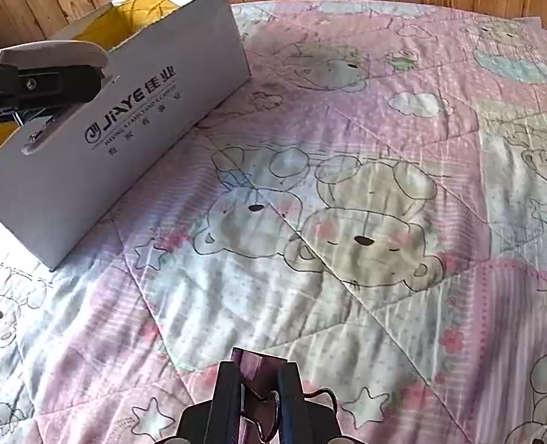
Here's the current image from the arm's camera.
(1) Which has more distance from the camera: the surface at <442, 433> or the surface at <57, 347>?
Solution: the surface at <57, 347>
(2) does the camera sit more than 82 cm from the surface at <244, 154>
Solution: nope
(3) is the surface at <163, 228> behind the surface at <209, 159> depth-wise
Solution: nope
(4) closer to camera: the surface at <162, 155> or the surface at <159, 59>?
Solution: the surface at <159, 59>
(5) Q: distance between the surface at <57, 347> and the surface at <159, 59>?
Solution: about 25.3 cm
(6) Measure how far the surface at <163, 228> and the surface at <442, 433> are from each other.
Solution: about 24.5 cm
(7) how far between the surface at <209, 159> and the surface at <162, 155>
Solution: about 5.5 cm
